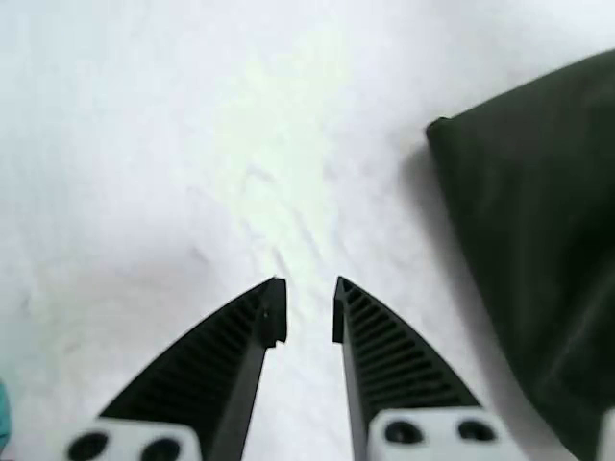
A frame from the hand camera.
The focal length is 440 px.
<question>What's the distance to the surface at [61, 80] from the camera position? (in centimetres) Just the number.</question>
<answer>21.6</answer>
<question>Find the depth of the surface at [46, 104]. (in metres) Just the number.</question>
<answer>0.216</answer>
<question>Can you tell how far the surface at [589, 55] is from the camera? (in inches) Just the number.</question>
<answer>7.7</answer>
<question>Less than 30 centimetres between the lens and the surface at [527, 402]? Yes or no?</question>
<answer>Yes</answer>
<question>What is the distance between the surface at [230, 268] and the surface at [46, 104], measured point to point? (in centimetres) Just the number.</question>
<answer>12.2</answer>
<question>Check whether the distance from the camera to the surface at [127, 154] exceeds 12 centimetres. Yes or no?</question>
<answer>Yes</answer>
